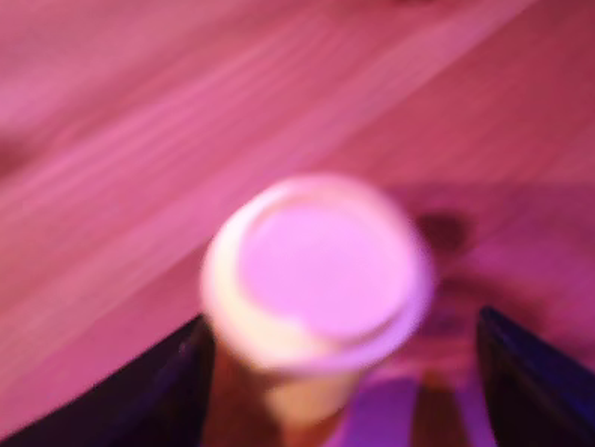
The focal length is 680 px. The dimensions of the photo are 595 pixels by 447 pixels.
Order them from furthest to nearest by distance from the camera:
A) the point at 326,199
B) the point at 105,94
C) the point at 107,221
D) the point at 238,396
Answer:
the point at 105,94, the point at 107,221, the point at 238,396, the point at 326,199

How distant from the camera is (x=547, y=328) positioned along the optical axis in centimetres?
15.8

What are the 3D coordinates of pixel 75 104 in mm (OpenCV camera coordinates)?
(-60, -32, 185)

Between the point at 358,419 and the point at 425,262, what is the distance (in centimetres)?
4.3

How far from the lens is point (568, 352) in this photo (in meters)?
0.155

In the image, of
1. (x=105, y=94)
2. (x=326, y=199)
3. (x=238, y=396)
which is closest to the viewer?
(x=326, y=199)

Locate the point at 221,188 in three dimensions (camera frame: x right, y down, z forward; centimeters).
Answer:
(-1.9, -0.9, 17.2)

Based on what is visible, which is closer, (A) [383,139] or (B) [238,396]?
(B) [238,396]

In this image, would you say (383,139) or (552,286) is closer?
(552,286)

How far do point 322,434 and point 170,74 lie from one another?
111 mm

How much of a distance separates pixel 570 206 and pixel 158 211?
10.7 centimetres

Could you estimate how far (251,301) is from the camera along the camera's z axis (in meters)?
0.105

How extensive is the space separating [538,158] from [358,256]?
0.101 meters

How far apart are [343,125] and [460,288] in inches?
2.28

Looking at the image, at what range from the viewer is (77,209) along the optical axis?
6.46 inches

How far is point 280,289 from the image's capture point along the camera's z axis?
0.351 feet

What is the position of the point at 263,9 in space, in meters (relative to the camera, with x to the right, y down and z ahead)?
(-0.011, -0.070, 0.221)

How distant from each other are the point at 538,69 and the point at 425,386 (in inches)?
4.73

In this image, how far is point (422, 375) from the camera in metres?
0.147

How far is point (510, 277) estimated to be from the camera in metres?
0.165

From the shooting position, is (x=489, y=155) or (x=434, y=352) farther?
(x=489, y=155)

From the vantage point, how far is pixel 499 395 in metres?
0.117

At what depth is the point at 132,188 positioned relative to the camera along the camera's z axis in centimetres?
16.9
